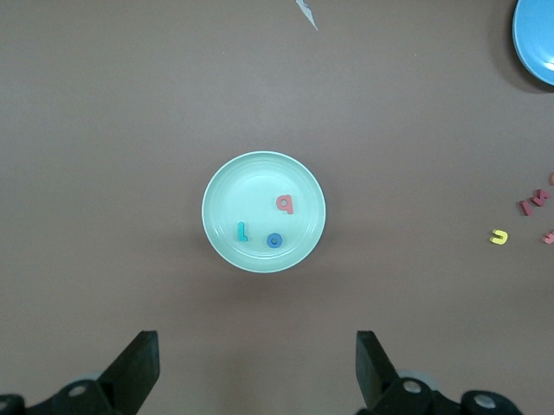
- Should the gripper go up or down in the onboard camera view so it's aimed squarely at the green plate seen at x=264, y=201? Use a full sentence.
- To aim directly at the green plate seen at x=264, y=201, the end effector must shift, in its own camera frame, up.
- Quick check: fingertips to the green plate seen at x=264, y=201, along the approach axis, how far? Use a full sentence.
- The axial distance from the jaws to the green plate seen at x=264, y=201 is 0.396 metres.
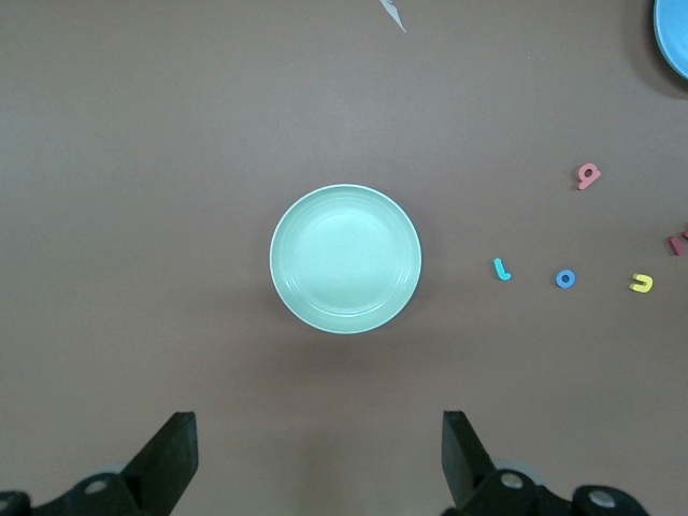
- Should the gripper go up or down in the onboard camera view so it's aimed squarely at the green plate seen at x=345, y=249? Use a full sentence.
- To aim directly at the green plate seen at x=345, y=249, the end effector must shift, in its own camera frame, up.
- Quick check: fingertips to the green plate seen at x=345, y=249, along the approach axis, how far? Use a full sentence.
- The axial distance from the jaws to the green plate seen at x=345, y=249 is 0.404 metres.
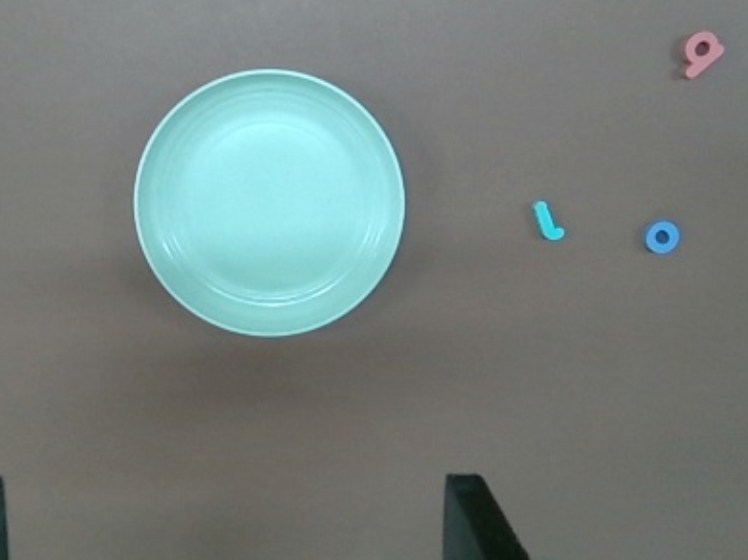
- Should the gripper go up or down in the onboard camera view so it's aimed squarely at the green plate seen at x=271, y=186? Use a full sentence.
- To aim directly at the green plate seen at x=271, y=186, the end effector must shift, in its own camera frame, up.
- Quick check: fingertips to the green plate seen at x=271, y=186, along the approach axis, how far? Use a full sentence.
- The axial distance from the jaws to the green plate seen at x=271, y=186 is 0.404 metres.
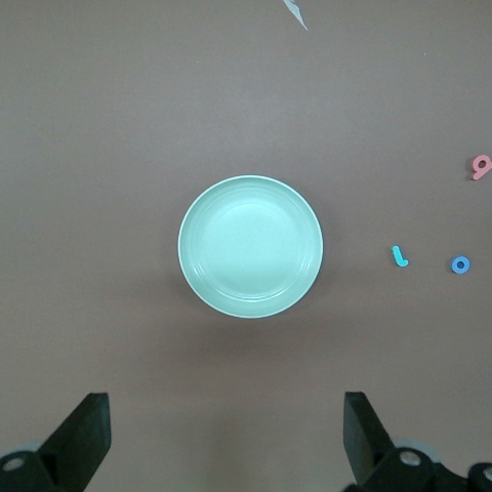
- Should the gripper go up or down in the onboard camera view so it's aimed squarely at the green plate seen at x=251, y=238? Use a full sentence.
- To aim directly at the green plate seen at x=251, y=238, the end effector must shift, in its own camera frame, up.
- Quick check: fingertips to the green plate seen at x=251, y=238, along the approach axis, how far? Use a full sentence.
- The axial distance from the jaws to the green plate seen at x=251, y=238 is 0.404 metres.
